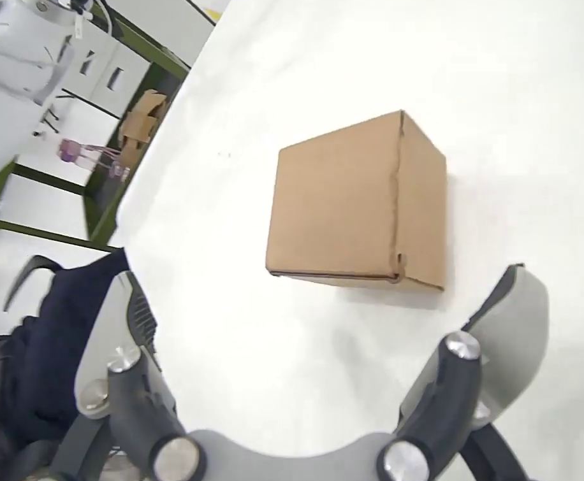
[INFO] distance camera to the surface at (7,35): 29.5 cm.
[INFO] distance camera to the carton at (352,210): 14.9 cm.
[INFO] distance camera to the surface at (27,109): 34.5 cm.
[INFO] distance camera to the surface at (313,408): 22.9 cm.
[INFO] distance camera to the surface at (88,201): 118.5 cm.
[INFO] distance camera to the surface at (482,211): 18.1 cm.
